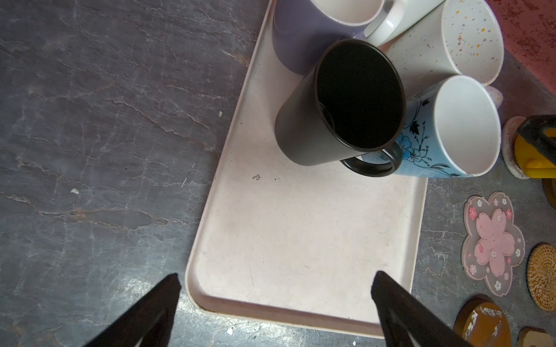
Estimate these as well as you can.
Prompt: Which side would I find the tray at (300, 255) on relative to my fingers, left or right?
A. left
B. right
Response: B. right

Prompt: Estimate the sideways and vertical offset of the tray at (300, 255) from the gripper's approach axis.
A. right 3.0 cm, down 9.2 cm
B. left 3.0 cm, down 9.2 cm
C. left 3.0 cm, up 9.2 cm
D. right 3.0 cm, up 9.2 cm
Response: A. right 3.0 cm, down 9.2 cm

